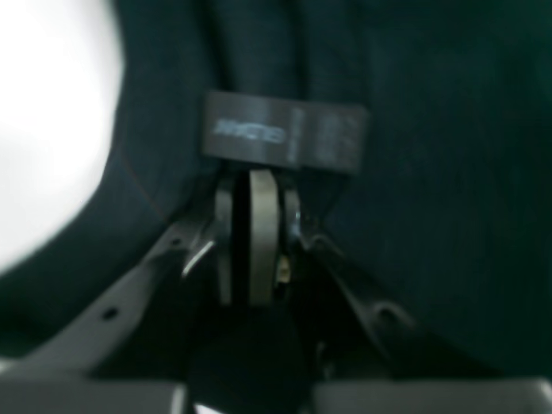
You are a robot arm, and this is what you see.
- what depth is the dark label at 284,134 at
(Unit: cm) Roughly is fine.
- ~11 cm
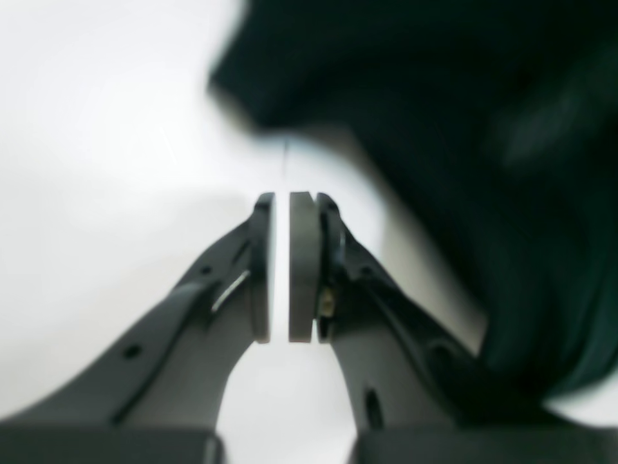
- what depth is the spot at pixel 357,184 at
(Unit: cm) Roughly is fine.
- ~15 cm
